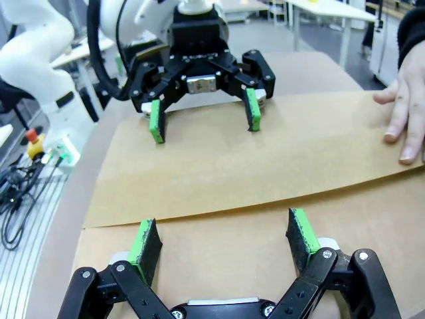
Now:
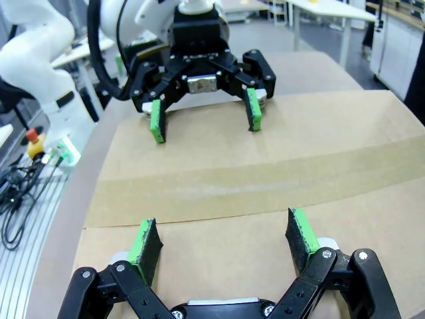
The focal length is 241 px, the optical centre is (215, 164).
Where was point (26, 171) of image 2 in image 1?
[26, 171]
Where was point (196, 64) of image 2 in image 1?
[195, 65]
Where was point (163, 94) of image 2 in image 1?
[162, 94]
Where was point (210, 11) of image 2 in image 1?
[209, 11]
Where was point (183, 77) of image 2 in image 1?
[183, 77]
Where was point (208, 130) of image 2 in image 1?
[207, 130]
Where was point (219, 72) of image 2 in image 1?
[218, 72]
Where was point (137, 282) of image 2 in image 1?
on the gripper
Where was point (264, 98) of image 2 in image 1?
[264, 98]
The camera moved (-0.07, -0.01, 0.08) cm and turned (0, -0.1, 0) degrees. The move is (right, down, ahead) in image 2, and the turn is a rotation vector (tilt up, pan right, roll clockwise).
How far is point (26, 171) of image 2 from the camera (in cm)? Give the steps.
Match in image 1: (26, 171)
Lens distortion: too large to triangulate
Depth by eye ≈ 38.1 cm
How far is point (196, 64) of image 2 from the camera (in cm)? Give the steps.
Match in image 1: (195, 65)
Lens distortion: too large to triangulate
Depth by eye ≈ 26.2 cm
